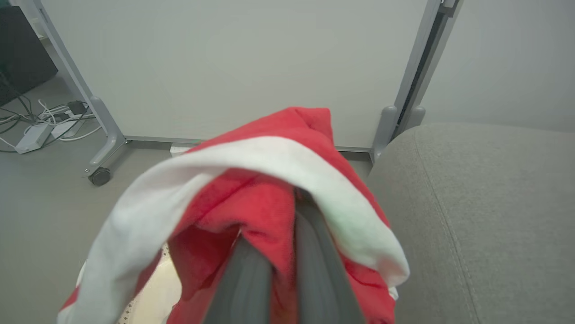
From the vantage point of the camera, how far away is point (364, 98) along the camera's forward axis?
615mm

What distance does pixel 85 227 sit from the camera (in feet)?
2.032

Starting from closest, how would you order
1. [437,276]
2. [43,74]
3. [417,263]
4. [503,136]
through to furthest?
1. [437,276]
2. [417,263]
3. [503,136]
4. [43,74]

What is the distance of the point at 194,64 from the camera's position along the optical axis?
0.600 m

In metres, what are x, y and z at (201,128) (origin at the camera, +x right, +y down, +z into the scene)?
(-0.290, -0.112, 0.751)

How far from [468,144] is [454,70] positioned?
0.334m

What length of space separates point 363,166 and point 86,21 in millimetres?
922

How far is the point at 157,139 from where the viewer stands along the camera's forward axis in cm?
80.7

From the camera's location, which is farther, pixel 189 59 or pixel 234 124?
pixel 234 124

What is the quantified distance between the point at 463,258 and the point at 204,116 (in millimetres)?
712

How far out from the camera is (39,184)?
29.43 inches

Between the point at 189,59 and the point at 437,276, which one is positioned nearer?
the point at 437,276

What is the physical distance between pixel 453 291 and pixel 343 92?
517 millimetres

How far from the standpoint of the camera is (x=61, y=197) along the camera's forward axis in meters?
0.701

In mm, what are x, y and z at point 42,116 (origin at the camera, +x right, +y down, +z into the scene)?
(-1197, -216, 1015)

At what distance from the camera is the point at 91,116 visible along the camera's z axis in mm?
1060

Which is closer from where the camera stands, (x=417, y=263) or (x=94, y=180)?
(x=417, y=263)

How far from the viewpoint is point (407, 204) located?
0.991 ft

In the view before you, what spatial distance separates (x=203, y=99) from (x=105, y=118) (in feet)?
1.279

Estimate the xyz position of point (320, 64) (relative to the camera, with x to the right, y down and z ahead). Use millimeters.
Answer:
(90, -248, 564)

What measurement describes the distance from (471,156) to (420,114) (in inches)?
14.84

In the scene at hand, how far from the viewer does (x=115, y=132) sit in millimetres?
790

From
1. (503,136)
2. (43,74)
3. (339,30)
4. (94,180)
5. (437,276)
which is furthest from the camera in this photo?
(43,74)
